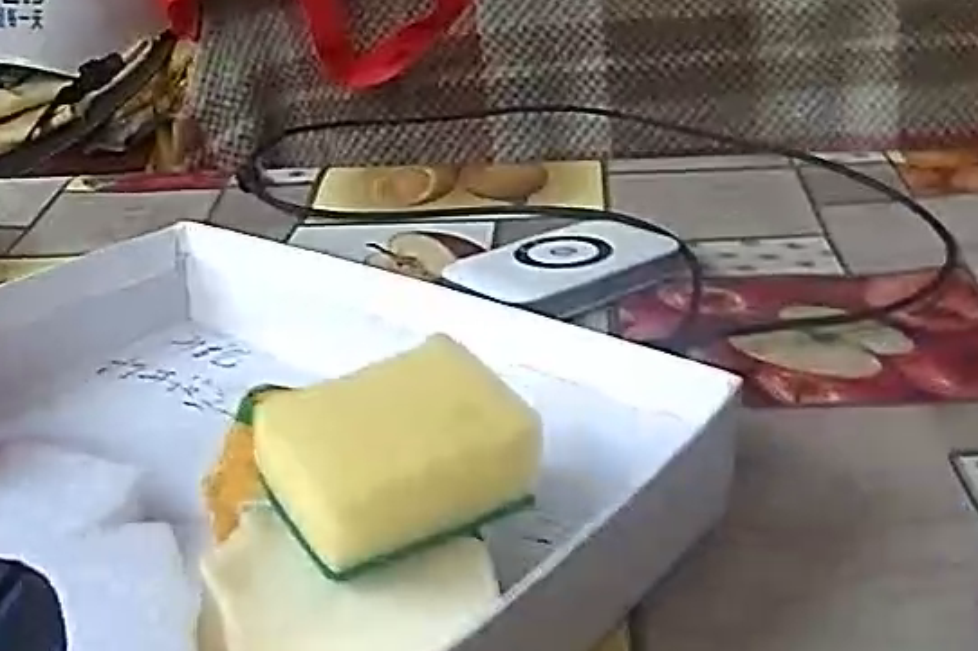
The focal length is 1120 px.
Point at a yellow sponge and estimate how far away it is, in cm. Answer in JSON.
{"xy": [406, 451], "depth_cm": 23.6}
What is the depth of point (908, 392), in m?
0.365
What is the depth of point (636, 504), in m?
0.242
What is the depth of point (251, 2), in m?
0.727
